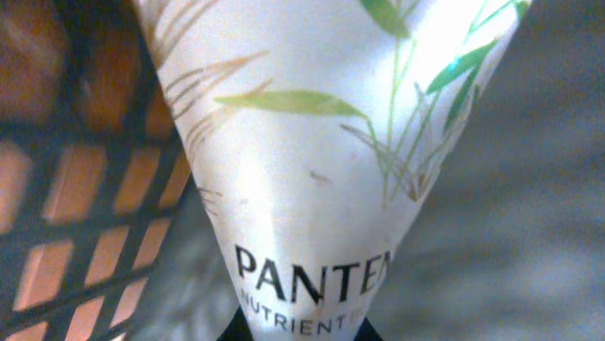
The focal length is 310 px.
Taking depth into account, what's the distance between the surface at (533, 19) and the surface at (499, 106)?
Approx. 3.0 cm
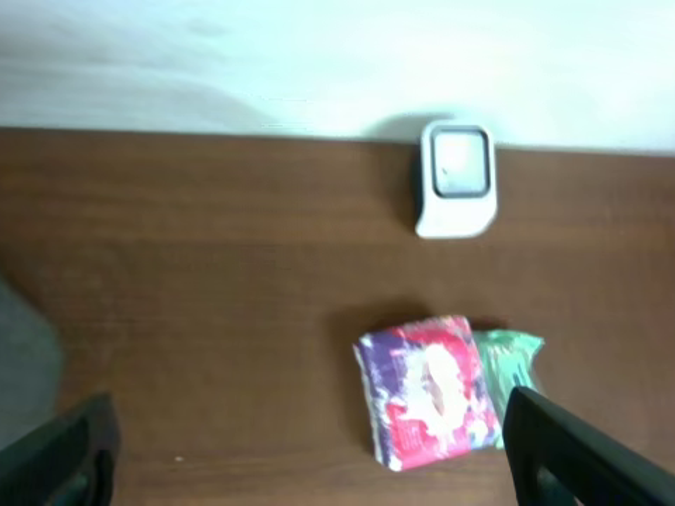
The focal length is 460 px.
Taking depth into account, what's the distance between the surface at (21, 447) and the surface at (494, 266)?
Approx. 58.5 cm
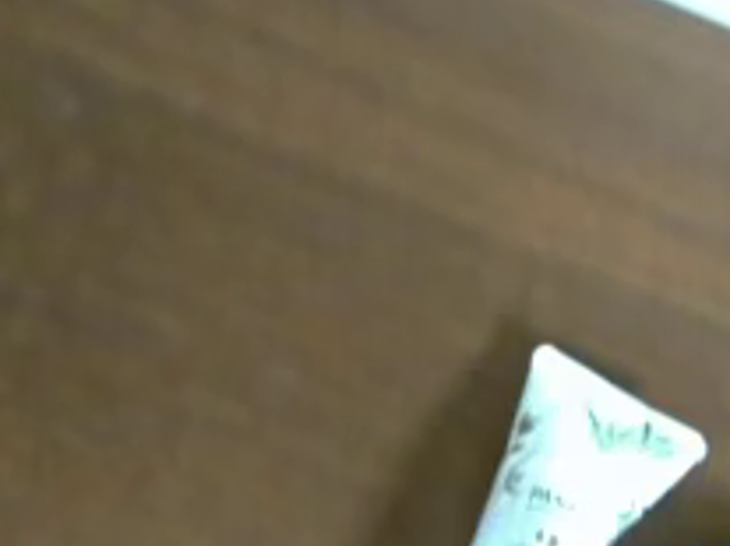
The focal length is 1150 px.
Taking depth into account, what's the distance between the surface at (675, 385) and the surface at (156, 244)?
Approx. 23.7 cm
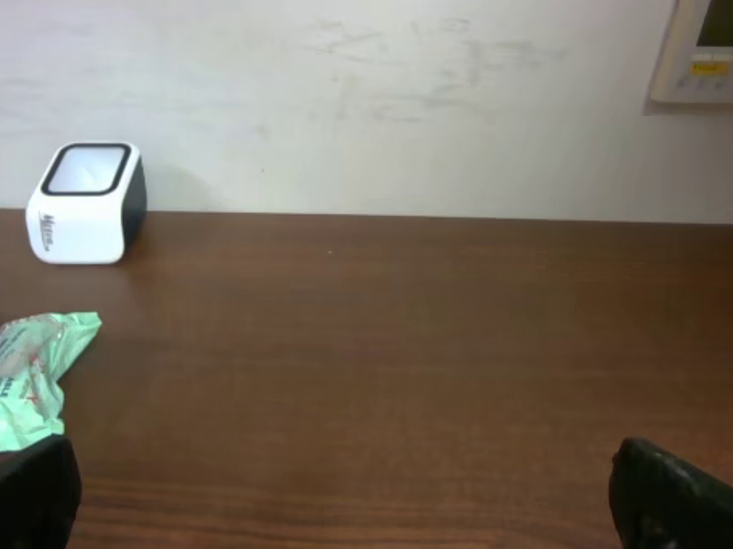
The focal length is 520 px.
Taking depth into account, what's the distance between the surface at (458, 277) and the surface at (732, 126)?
Approx. 37.0 cm
